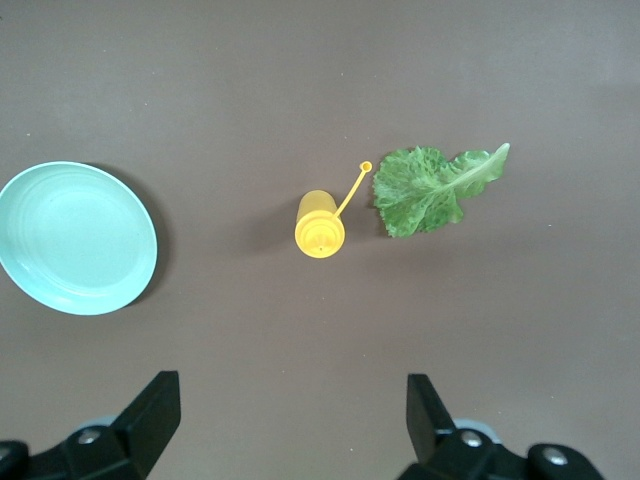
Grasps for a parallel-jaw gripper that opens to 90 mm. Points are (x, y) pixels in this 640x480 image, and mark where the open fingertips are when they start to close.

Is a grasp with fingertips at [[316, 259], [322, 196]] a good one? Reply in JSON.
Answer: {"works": true}

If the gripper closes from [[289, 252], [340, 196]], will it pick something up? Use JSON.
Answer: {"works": true}

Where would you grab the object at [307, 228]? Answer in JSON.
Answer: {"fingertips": [[285, 233], [353, 224]]}

